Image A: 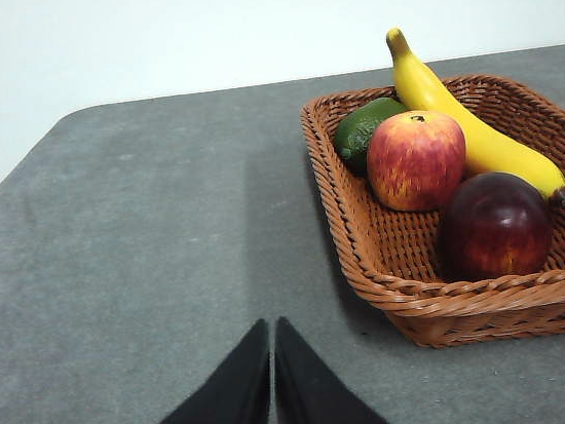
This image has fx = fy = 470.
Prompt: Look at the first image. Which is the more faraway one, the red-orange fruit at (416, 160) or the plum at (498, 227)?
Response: the red-orange fruit

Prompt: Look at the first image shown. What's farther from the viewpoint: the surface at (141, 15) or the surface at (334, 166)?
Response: the surface at (141, 15)

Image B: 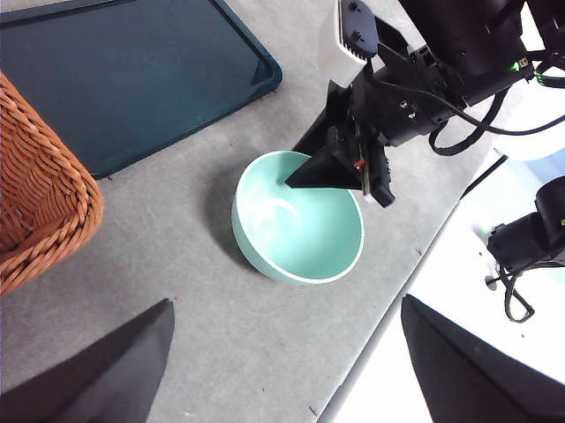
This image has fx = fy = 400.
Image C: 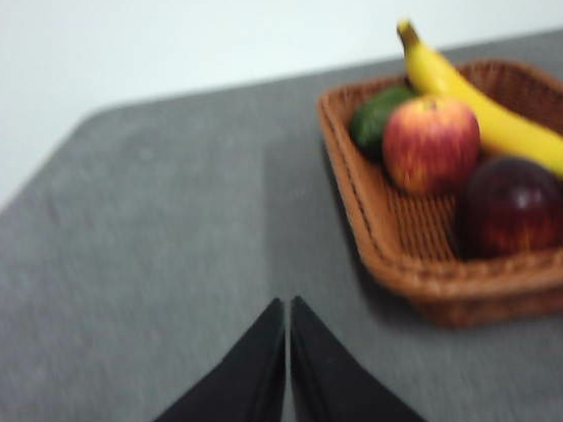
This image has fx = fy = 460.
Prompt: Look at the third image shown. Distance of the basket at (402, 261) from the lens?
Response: 21.7 cm

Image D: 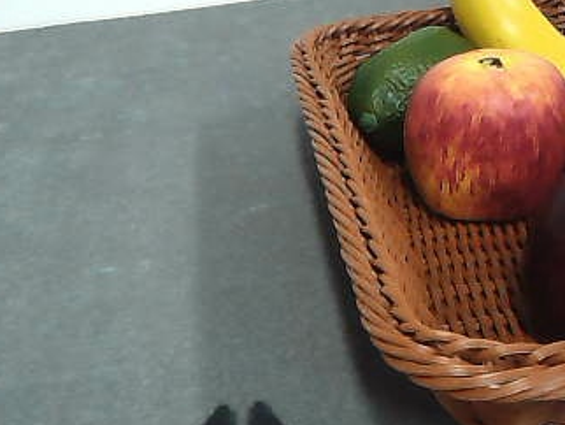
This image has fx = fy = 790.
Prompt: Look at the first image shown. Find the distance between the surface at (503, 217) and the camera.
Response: 24.7 cm

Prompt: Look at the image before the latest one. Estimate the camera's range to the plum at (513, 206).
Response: 24.5 cm

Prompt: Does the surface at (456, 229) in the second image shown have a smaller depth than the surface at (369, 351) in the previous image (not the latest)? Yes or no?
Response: no

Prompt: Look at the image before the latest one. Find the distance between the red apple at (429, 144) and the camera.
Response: 31.4 cm

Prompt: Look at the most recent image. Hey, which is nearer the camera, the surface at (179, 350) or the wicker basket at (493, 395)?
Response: the wicker basket at (493, 395)

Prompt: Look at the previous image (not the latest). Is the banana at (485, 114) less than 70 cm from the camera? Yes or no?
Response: yes

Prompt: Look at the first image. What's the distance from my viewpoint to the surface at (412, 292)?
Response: 21.1 cm

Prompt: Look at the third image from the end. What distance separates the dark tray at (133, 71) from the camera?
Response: 37.5 cm

